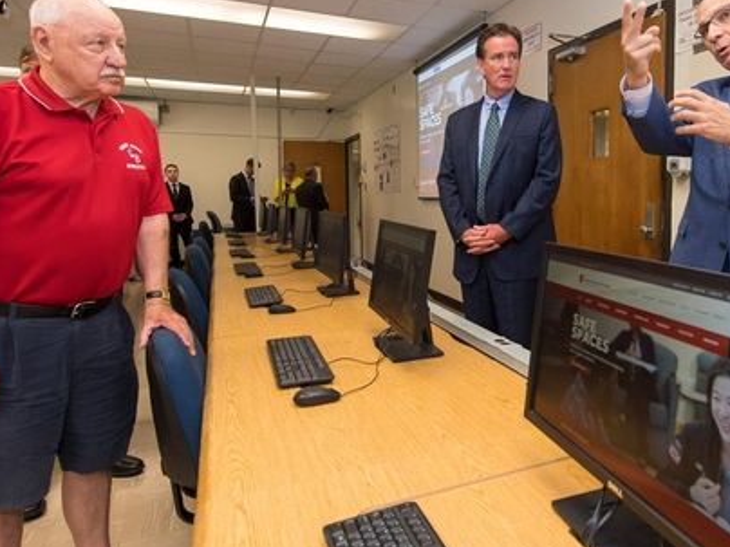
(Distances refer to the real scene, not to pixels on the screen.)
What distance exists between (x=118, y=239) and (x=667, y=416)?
1.39 meters

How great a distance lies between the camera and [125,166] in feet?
5.46

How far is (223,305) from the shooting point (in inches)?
113

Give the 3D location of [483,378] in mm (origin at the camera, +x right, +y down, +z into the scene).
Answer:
(309, 270, 1527)

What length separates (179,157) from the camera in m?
10.6

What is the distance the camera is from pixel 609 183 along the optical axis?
11.1 feet

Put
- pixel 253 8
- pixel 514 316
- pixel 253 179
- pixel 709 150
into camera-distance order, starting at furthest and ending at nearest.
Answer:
pixel 253 179 → pixel 253 8 → pixel 514 316 → pixel 709 150

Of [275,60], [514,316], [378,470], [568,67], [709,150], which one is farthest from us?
[275,60]

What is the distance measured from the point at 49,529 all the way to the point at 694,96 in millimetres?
2498

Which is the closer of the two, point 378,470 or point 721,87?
point 378,470

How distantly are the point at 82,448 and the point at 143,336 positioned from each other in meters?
0.35

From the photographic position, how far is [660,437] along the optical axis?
66 cm

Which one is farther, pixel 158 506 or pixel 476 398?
pixel 158 506

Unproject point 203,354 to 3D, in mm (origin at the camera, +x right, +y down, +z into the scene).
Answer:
(-473, 251, 1973)

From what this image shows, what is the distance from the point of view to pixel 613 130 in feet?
11.0

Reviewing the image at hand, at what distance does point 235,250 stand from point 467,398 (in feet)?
14.9

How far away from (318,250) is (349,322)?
1013mm

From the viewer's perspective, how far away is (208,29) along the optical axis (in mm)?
5916

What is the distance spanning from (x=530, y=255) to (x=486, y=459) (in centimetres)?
121

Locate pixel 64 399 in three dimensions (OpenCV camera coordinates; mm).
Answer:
(-703, 307, 1617)

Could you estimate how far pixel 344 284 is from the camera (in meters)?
2.99

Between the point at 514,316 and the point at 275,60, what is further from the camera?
the point at 275,60

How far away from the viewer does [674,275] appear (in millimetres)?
635
